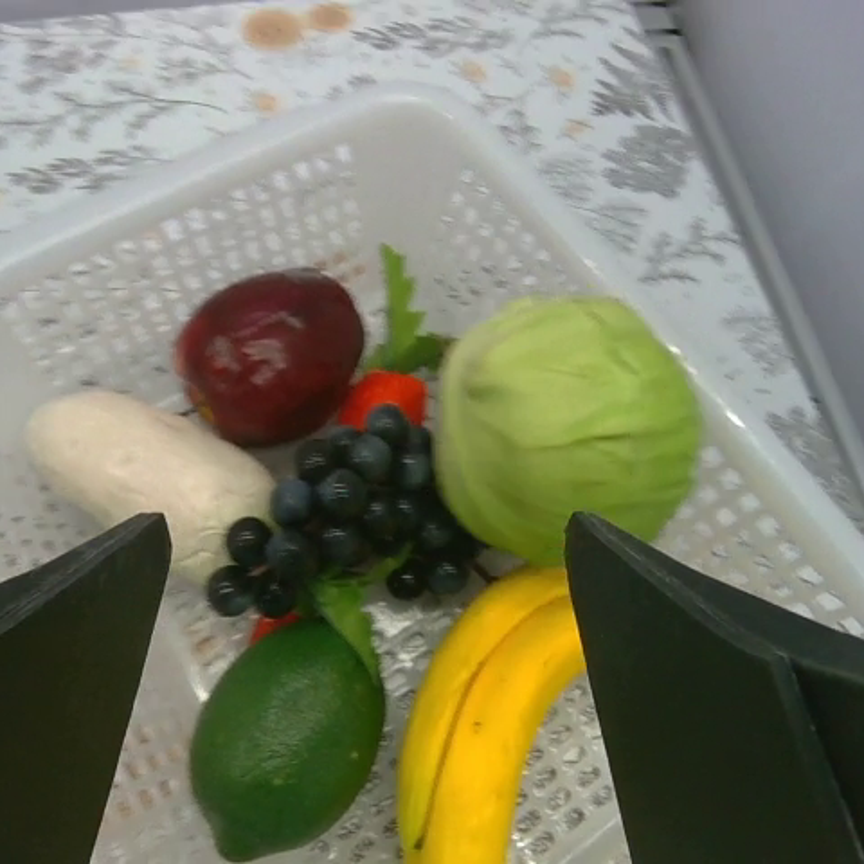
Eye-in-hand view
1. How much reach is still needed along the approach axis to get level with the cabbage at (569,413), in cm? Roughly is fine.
around 7cm
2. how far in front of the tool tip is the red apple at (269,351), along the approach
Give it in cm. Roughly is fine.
around 13cm
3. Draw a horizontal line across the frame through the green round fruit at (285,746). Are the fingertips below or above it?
above
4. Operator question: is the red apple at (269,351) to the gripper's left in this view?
yes
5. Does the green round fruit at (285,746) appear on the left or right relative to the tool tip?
left
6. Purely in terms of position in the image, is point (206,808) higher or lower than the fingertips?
lower
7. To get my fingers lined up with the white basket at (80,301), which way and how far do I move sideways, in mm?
left 121mm
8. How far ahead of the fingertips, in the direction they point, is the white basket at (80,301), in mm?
around 151mm
